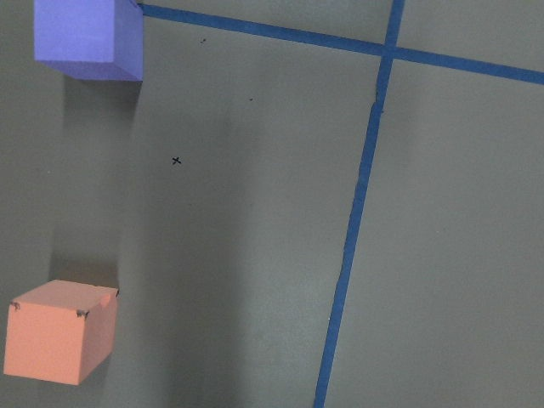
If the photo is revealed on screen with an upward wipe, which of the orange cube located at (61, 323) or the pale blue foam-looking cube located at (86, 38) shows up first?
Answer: the orange cube
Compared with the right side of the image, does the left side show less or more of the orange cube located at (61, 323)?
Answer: more
